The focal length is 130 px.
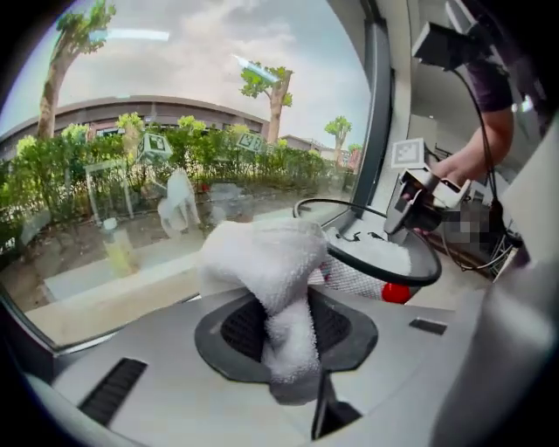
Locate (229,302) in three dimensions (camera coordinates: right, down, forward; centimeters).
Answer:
(-3.3, 5.2, 7.4)

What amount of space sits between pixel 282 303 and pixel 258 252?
0.04 m

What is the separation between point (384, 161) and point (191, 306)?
6.566 ft

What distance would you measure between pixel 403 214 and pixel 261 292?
0.27 m

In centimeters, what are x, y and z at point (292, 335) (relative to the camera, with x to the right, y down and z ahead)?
(0.8, 8.1, 7.7)

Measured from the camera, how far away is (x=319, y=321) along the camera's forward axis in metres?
0.08

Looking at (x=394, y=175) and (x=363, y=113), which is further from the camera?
(x=394, y=175)

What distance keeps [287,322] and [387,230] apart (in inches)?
9.91

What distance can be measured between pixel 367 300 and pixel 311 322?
44 mm

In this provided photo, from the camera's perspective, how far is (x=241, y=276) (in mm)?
85

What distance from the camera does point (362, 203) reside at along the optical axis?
94.3 cm

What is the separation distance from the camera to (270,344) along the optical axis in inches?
3.35

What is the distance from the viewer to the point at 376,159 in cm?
79.0

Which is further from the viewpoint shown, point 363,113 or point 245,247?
point 363,113

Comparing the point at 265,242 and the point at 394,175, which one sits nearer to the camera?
the point at 265,242

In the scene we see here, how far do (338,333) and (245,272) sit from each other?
0.232ft

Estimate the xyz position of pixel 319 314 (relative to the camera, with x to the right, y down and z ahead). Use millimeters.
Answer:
(27, 65, 80)

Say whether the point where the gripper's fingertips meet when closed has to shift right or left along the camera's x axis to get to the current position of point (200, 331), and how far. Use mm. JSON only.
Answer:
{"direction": "left", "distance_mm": 48}

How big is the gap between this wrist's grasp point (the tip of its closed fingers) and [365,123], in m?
1.20

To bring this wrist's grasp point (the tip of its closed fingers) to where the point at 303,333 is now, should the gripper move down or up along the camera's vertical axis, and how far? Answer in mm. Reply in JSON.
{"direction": "down", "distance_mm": 26}

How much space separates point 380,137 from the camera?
722mm

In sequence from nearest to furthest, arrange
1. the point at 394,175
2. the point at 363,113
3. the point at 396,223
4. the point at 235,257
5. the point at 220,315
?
the point at 220,315
the point at 235,257
the point at 396,223
the point at 363,113
the point at 394,175

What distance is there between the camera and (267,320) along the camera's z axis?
0.288 feet

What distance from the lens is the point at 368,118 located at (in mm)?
731

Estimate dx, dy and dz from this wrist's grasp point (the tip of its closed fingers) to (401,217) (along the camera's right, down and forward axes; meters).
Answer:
(0.212, -0.062, 0.083)

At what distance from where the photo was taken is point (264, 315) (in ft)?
0.29

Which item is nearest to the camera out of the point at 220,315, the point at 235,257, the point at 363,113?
the point at 220,315
